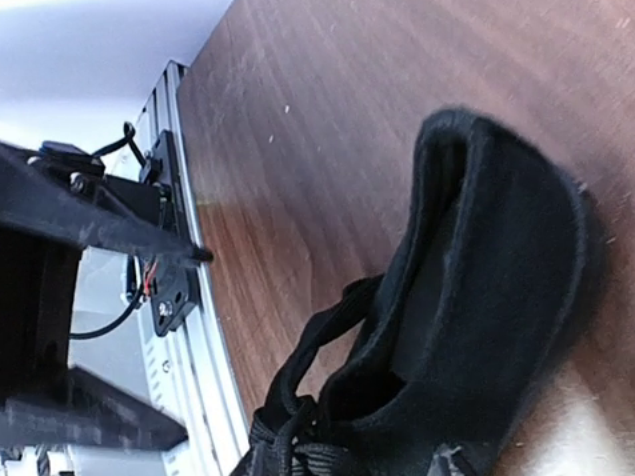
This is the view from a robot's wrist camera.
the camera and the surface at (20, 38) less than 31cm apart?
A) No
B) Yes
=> A)
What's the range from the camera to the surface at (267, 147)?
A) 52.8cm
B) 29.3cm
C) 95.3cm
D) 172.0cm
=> B)
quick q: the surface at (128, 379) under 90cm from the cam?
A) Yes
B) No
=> A)
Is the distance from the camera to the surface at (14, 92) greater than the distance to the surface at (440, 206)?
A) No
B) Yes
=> B)
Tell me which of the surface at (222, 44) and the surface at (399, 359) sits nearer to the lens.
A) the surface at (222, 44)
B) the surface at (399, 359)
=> B)
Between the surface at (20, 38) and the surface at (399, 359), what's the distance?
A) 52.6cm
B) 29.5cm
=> A)
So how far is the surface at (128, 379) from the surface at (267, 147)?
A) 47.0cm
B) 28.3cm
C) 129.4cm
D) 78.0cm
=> B)
